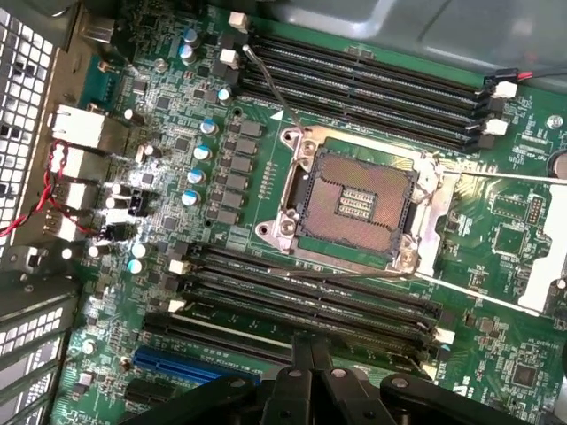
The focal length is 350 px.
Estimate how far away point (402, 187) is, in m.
0.199
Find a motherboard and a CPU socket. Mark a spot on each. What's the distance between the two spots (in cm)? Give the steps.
Motherboard: pixel (410, 181), depth ≈ 19.8 cm
CPU socket: pixel (341, 199), depth ≈ 20.0 cm
Gap across the image ≈ 4.0 cm
Depth gap = 20.0 - 19.8 = 0.2 cm
Total distance = √(gap across the image² + depth gap²) = √(4.0² + 0.2²) = 4.0 cm
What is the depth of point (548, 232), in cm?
15.3
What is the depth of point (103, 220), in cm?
20.3
